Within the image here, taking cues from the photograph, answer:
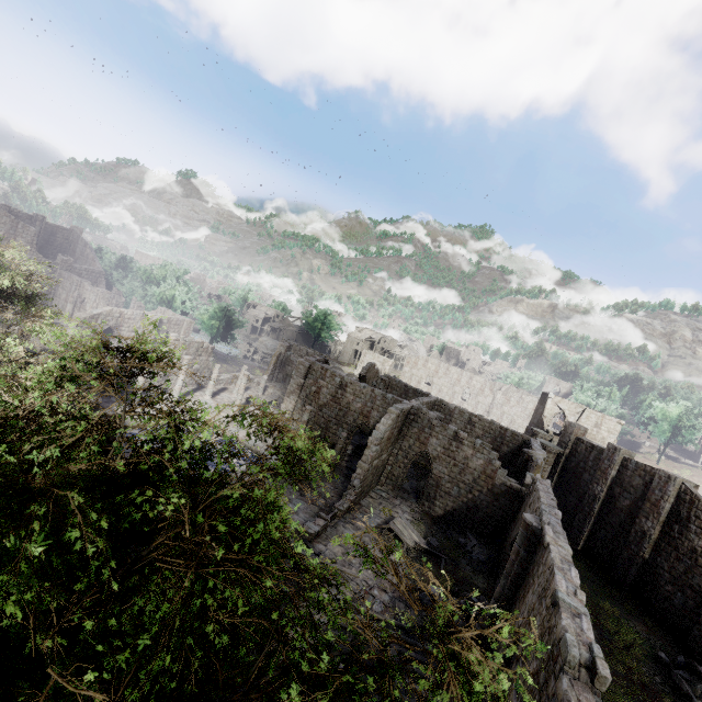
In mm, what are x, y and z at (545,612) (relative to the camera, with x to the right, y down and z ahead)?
(5413, 7273, 9758)

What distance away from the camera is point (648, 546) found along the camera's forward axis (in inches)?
882

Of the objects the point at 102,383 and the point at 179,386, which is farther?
the point at 179,386

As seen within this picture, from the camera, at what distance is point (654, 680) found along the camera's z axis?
53.5 feet

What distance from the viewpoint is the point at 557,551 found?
1189 cm

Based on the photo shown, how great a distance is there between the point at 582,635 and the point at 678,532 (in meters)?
20.2

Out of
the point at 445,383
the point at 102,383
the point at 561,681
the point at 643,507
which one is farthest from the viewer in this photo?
the point at 445,383

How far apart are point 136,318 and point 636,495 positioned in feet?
158

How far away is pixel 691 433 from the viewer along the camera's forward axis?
211ft

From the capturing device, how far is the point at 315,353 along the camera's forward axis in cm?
5275

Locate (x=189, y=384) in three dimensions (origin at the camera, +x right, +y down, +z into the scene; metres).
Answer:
(-15.34, 3.17, 33.28)

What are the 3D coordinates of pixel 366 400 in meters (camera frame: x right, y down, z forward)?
(1.30, 4.07, 28.62)

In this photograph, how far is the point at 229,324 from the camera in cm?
5312

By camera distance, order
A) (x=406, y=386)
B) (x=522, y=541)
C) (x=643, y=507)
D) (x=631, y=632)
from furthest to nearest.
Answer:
1. (x=406, y=386)
2. (x=643, y=507)
3. (x=631, y=632)
4. (x=522, y=541)

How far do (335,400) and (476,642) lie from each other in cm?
1832

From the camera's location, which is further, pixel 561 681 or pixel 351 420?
pixel 351 420

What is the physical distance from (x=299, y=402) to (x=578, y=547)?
2483cm

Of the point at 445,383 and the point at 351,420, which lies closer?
the point at 351,420

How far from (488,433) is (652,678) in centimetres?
1845

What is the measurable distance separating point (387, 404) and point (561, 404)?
2682 cm

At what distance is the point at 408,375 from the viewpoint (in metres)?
78.6

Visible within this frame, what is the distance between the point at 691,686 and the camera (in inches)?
637

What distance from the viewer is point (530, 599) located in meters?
11.8
